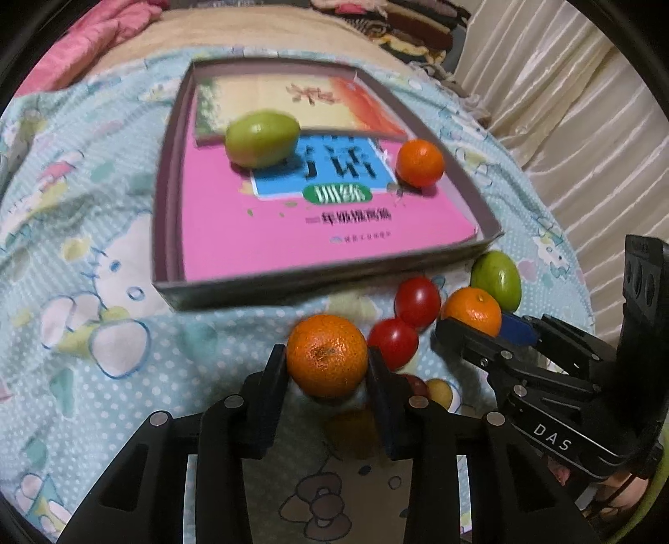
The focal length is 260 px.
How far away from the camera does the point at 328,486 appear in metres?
0.099

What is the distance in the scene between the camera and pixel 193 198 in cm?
13.9

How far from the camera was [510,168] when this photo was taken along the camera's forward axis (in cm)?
31.5

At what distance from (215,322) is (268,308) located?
26 mm

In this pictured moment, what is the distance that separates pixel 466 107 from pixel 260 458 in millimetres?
1434

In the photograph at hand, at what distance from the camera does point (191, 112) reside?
0.546ft

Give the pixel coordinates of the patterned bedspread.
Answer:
[83, 259]

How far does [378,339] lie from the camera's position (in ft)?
0.428

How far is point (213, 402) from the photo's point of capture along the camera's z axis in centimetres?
9.4

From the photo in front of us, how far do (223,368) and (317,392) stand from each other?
1.67 inches

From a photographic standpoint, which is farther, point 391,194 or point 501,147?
point 501,147

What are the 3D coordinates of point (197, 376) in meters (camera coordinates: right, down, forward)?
(-0.056, 0.038, 0.094)

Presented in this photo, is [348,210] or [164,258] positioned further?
[348,210]

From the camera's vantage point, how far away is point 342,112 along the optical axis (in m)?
0.212

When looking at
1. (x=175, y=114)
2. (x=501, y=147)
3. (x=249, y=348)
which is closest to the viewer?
(x=249, y=348)

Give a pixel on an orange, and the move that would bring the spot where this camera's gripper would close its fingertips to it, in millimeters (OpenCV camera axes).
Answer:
[328,356], offset (0, -6, -28)

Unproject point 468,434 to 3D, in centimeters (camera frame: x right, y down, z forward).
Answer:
(4.4, 4.7, 6.3)

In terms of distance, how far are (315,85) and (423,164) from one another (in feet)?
0.572

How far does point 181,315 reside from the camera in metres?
0.103
